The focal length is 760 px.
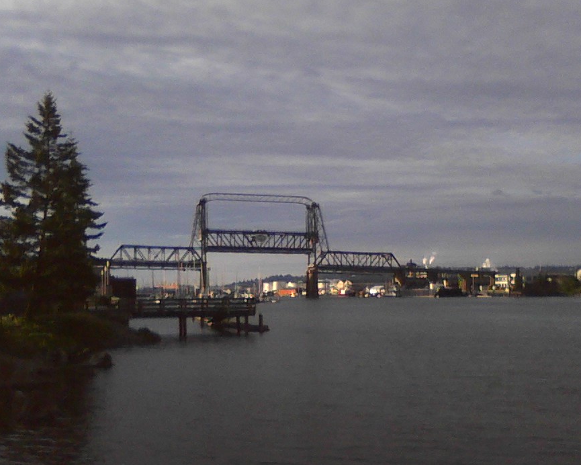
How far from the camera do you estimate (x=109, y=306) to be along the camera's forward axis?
5471 cm

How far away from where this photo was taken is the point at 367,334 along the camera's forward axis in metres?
58.0

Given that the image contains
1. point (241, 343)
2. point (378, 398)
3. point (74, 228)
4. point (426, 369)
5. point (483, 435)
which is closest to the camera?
point (483, 435)

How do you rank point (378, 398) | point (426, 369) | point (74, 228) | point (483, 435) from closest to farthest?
1. point (483, 435)
2. point (378, 398)
3. point (426, 369)
4. point (74, 228)

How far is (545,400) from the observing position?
23.0m

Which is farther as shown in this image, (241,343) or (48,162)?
(241,343)

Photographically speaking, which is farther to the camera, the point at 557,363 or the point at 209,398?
the point at 557,363

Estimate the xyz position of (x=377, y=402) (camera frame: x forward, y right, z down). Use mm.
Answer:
(23095, 2665, 5220)

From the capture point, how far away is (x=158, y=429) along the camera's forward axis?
19537mm

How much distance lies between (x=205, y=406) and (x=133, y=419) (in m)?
2.77

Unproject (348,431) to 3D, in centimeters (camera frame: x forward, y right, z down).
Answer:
(1865, 145, 493)

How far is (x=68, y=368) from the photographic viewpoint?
31.6 metres

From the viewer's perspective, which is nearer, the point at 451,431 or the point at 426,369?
the point at 451,431

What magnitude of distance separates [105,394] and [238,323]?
107 feet

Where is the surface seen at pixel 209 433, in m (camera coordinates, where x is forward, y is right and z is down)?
(18.80, -2.01, 5.02)

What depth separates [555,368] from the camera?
31.4 m

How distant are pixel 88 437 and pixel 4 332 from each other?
13.2m

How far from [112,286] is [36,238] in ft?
109

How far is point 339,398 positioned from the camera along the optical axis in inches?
951

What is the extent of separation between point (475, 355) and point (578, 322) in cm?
3531

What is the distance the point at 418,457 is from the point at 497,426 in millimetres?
3999

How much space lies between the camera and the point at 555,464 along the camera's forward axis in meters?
15.1

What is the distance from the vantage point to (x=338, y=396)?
24.4 meters
